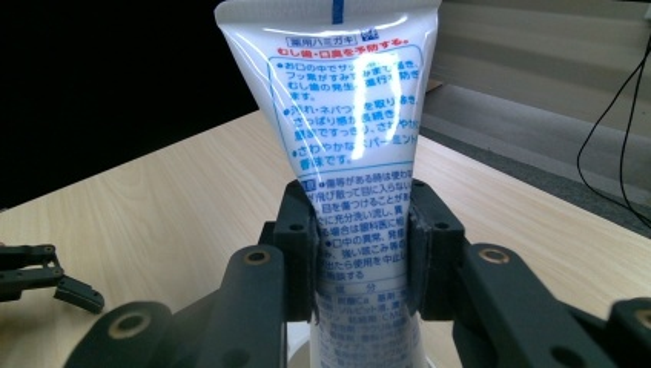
Prompt: I want the depth gap: how far behind the spot at pixel (62,284) is the spot at pixel (181,207) (meters)?
Response: 0.122 m

Prompt: Looking at this photo, would you say the spot at pixel (180,221) is nearer to the camera than the spot at pixel (318,301)?
Response: No

Prompt: Let me check the distance from the spot at pixel (318,301) to the tube at (346,123). Measure in meters.
Response: 0.048 m

Prompt: Can you tell if the tube at (346,123) is more than 0.06 m away from the camera?
Response: Yes

